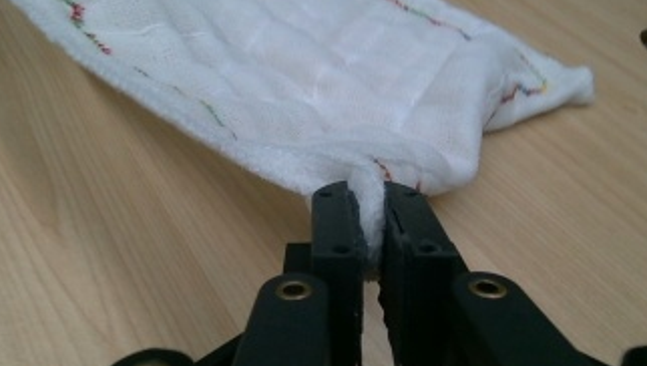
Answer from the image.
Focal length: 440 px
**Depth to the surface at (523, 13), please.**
31.4 cm.

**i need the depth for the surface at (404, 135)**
21.0 cm.

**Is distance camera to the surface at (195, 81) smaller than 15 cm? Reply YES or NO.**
NO.

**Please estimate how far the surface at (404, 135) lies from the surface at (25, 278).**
16.6 cm.

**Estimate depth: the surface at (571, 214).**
20.8 cm.

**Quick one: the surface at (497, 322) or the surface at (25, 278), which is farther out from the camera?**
The surface at (25, 278).

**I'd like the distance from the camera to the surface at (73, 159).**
18.9 cm.

